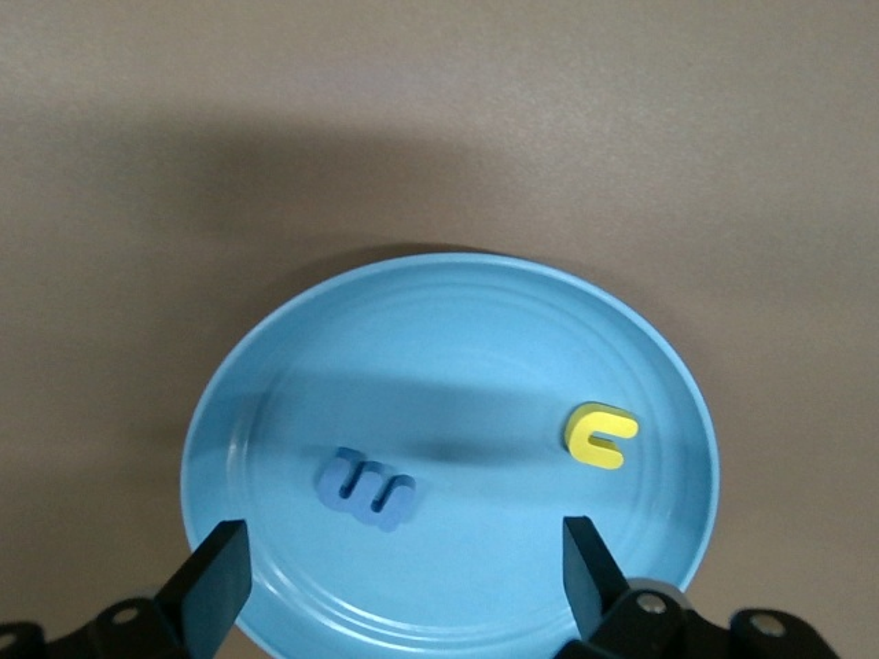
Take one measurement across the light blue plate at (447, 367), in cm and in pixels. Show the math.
Actual size ~ 18.7 cm
Edge pixels: (184, 456), (717, 456)
Size in the image = 717 - 184 = 533 px
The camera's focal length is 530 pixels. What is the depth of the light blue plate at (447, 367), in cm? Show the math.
Depth = focal length * actual size / size in the image = 530 * 18.7 / 533 = 18.6 cm
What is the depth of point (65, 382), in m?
0.201
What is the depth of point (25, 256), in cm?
18.6
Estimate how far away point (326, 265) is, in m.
0.189
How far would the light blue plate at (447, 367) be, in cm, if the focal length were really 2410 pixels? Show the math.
Depth = focal length * actual size / size in the image = 2410 * 18.7 / 533 = 84.6 cm
